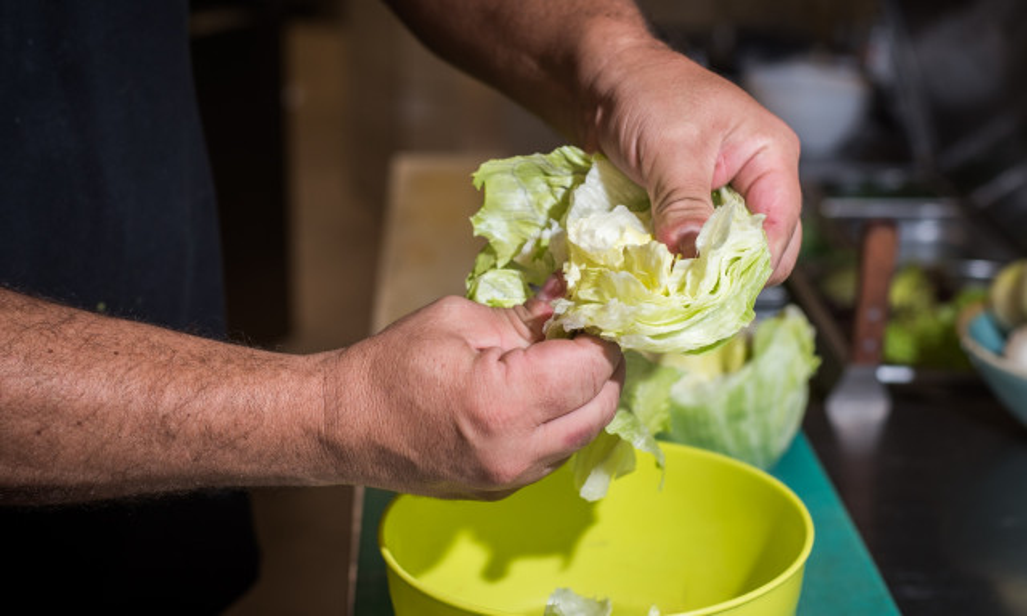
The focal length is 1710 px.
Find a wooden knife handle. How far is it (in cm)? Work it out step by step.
Location: (873, 289)
Edge pixels: (864, 363), (883, 220)
Span in the image = sqrt((883 - 864)**2 + (363 - 220)**2) = 144 px
True span ~ 11.5 cm
Distance from the camera = focal length * true span / span in the image = 1710 * 11.5 / 144 = 136.6 cm
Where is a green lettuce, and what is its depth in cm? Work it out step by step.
Location: (615, 278)
Edge pixels: (503, 159), (686, 352)
Span in the image = sqrt((686 - 503)**2 + (352 - 159)**2) = 266 px
True span ~ 16.0 cm
Distance from the camera = focal length * true span / span in the image = 1710 * 16.0 / 266 = 102.9 cm
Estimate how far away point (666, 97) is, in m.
1.109
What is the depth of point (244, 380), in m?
0.945
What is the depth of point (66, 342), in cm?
94.3
